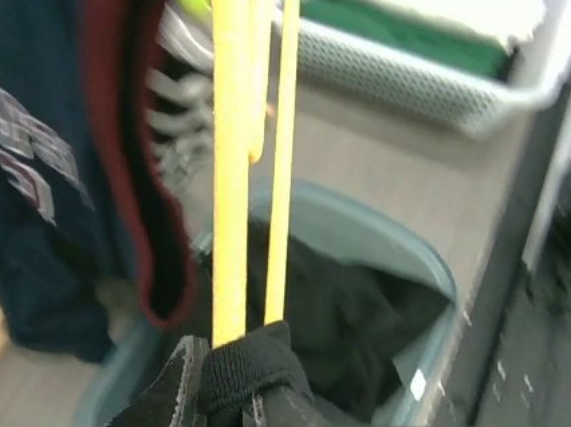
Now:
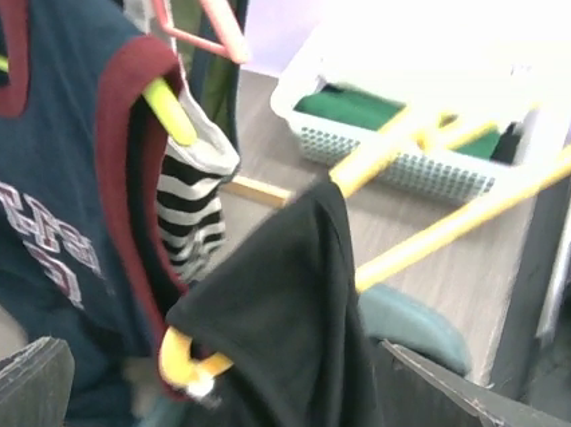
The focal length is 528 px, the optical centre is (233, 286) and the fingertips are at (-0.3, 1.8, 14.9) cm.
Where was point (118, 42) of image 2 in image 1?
out of view
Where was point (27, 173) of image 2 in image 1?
out of view
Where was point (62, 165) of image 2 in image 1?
[37, 47]
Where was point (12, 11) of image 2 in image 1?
out of view
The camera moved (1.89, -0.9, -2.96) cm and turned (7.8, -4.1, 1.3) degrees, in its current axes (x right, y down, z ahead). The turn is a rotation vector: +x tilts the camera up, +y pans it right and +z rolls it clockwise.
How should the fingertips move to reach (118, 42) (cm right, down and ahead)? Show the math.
In image 1: out of view, so can't triangulate
Estimated depth ≈ 20.6 cm
Right of the camera = (x - centre x) · depth / focal length = (118 - 233) · 20.6 / 528 = -4.5 cm
Down from the camera = (y - centre y) · depth / focal length = (42 - 286) · 20.6 / 528 = -9.5 cm
Offset = (right, down, depth) - fingertips = (-4.5, -9.5, 20.6) - (-0.3, 1.8, 14.9) = (-4.2, -11.3, 5.7) cm
Between the fingers? no
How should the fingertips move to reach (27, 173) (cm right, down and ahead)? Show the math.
In image 1: out of view, so can't triangulate
Estimated depth ≈ 34.8 cm
Right of the camera = (x - centre x) · depth / focal length = (27 - 233) · 34.8 / 528 = -13.6 cm
Down from the camera = (y - centre y) · depth / focal length = (173 - 286) · 34.8 / 528 = -7.4 cm
Offset = (right, down, depth) - fingertips = (-13.6, -7.4, 34.8) - (-0.3, 1.8, 14.9) = (-13.3, -9.2, 19.9) cm
Between the fingers? no
